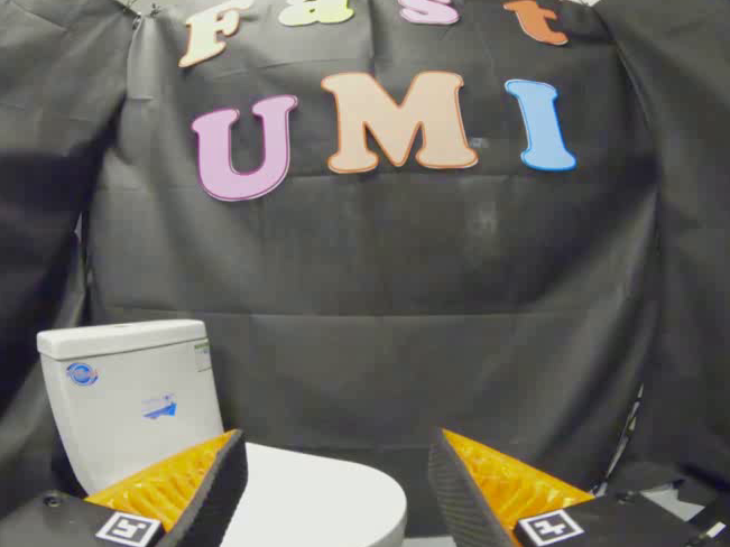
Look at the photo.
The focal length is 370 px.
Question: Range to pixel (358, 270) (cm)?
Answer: 84.4

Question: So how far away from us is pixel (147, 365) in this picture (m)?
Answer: 0.599

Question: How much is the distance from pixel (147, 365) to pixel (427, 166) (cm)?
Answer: 77.5

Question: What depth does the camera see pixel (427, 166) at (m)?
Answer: 0.812

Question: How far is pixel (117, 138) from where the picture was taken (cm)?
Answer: 87.4

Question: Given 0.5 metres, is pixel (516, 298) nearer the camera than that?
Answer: No.

